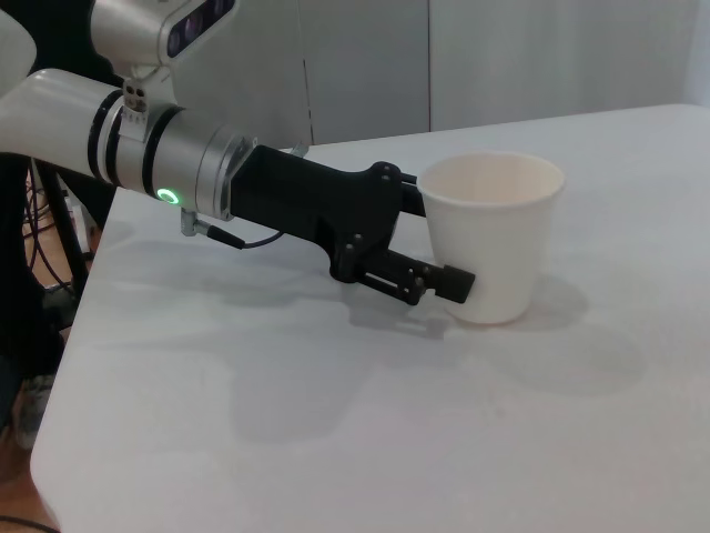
Looking at pixel column 449, row 184 and pixel column 224, row 108, the camera sits closer to pixel column 449, row 184.
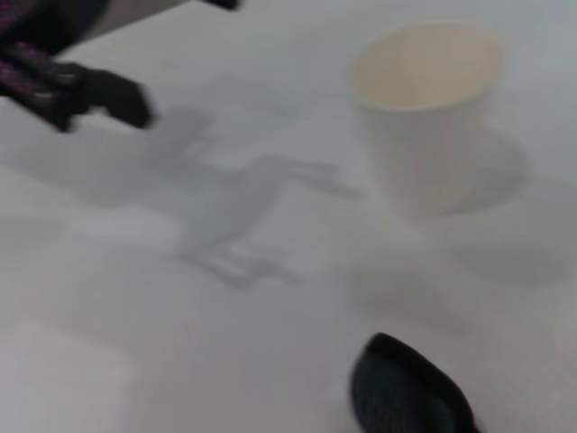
Looking at pixel column 136, row 278 and pixel column 515, row 280, the camera sits closer to pixel column 515, row 280.
